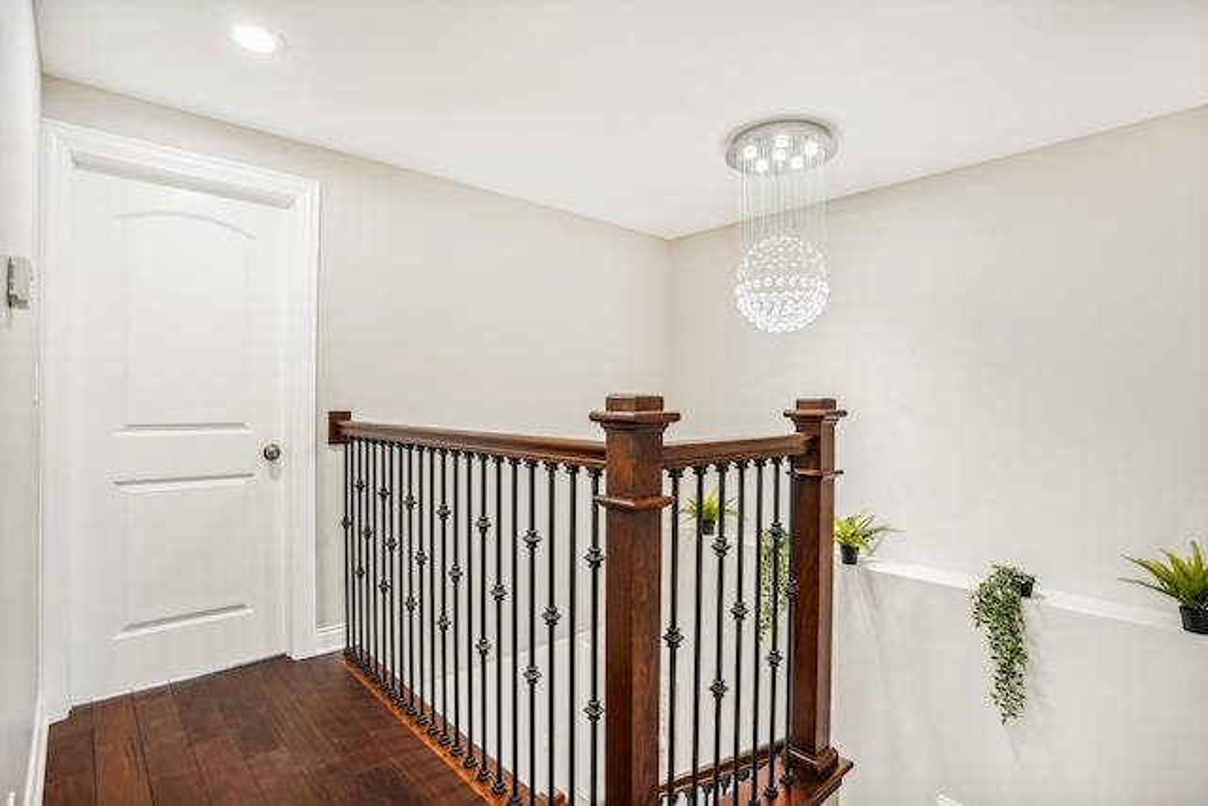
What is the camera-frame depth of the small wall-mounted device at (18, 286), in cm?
128.9
